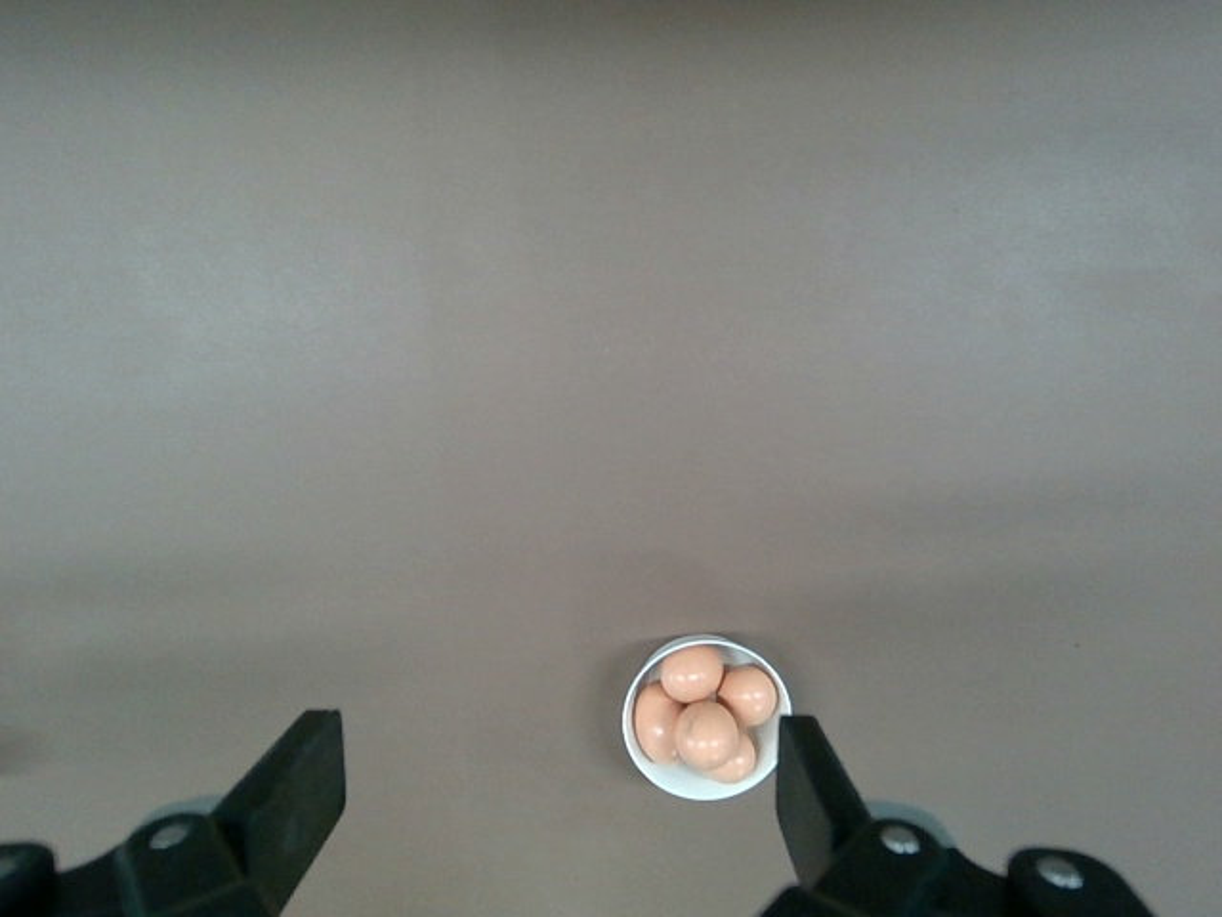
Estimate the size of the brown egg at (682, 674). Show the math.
True size ≈ 4.3 cm
Opposite edges: (661, 674), (722, 674)
Size in pixels = 722 - 661 = 61 px
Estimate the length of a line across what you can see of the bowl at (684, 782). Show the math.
True size ≈ 11.2 cm
Opposite edges: (681, 795), (727, 641)
Size in pixels = √((727 - 681)² + (795 - 641)²) = 161 px
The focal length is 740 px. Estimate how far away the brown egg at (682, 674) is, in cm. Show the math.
Distance = focal length · true size / size in pixels = 740 · 4.3 / 61 = 52.2 cm
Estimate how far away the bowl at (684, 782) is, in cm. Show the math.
Distance = focal length · true size / size in pixels = 740 · 11.2 / 161 = 51.5 cm
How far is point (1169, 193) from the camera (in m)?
0.512
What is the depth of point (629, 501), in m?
0.539
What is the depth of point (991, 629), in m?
0.550
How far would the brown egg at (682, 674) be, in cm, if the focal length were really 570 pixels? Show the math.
Distance = focal length · true size / size in pixels = 570 · 4.3 / 61 = 40.2 cm
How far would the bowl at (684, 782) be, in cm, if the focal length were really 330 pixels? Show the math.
Distance = focal length · true size / size in pixels = 330 · 11.2 / 161 = 23.0 cm
